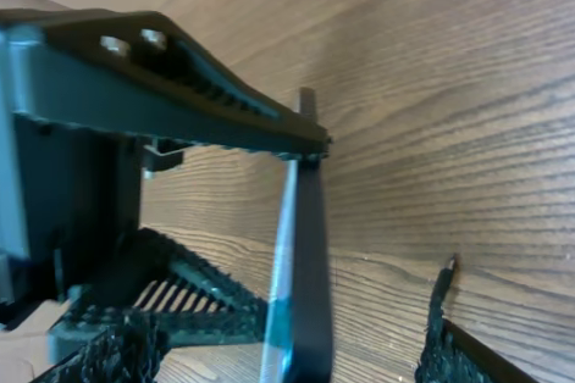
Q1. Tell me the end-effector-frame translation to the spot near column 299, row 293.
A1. Right by 0.1 cm, up by 2.2 cm, back by 1.0 cm

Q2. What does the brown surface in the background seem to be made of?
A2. wood

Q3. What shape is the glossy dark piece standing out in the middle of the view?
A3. long and narrow, like a bar

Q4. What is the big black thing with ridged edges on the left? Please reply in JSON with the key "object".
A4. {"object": "black clamp-like tool with jaws"}

